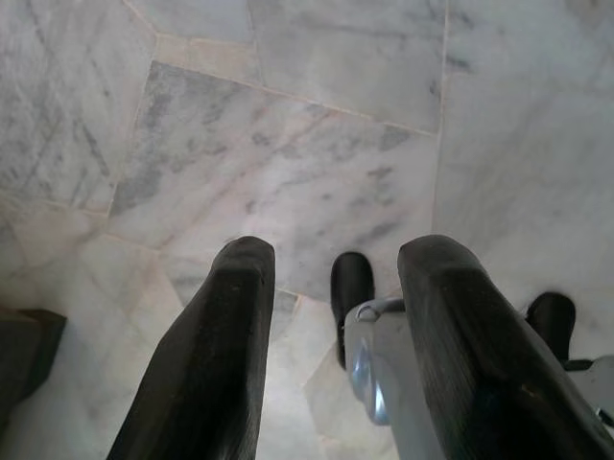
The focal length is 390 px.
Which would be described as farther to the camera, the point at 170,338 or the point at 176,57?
the point at 176,57

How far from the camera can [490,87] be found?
623 millimetres

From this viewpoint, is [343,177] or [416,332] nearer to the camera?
[416,332]

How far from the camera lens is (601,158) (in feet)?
2.01

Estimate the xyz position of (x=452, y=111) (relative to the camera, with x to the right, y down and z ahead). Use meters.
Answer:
(0.228, -0.191, 0.627)

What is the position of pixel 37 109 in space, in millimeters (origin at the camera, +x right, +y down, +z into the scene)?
(-485, -213, 685)

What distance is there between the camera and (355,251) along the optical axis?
638 millimetres

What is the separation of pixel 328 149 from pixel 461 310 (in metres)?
0.59

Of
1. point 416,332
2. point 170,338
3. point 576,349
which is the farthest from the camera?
point 576,349

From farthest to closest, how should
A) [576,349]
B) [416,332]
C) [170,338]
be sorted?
1. [576,349]
2. [416,332]
3. [170,338]

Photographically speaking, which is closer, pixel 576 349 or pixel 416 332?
pixel 416 332

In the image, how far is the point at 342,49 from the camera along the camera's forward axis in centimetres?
63.8

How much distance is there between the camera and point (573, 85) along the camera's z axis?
61.5cm

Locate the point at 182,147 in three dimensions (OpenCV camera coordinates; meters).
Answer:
(-0.219, -0.141, 0.660)

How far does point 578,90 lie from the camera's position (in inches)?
24.21

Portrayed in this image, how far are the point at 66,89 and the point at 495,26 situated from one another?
733 millimetres

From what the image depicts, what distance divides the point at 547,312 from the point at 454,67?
41.8 centimetres

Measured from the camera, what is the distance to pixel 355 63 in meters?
0.64

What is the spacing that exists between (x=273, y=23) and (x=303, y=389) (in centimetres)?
61.2

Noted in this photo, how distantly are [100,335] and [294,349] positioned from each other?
1.131 ft

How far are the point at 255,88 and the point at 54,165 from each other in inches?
15.09

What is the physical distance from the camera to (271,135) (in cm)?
64.7

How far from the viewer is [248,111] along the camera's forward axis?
2.130 feet
